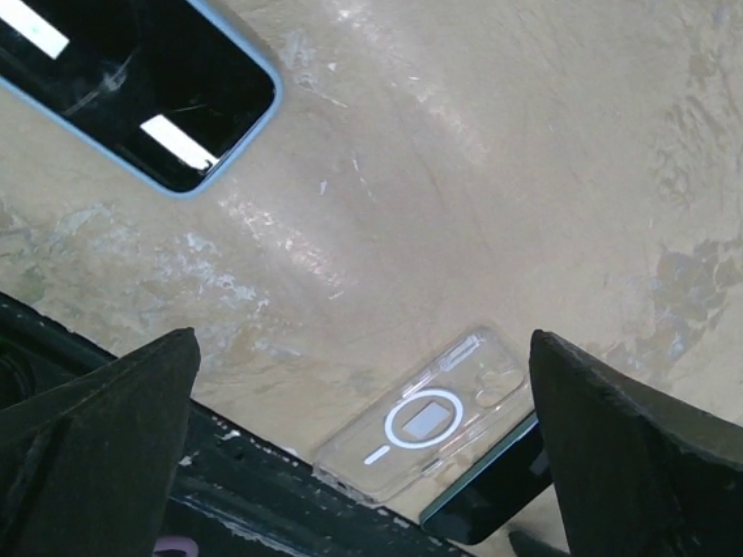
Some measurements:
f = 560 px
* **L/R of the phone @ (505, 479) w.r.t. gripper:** right
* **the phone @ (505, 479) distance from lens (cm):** 42.7
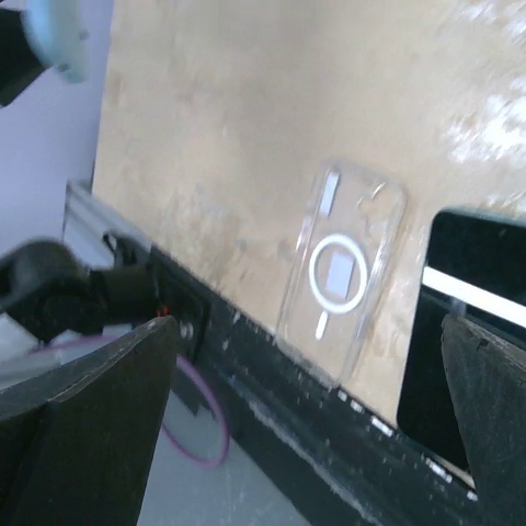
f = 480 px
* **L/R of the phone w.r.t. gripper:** right
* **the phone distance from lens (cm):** 25.1
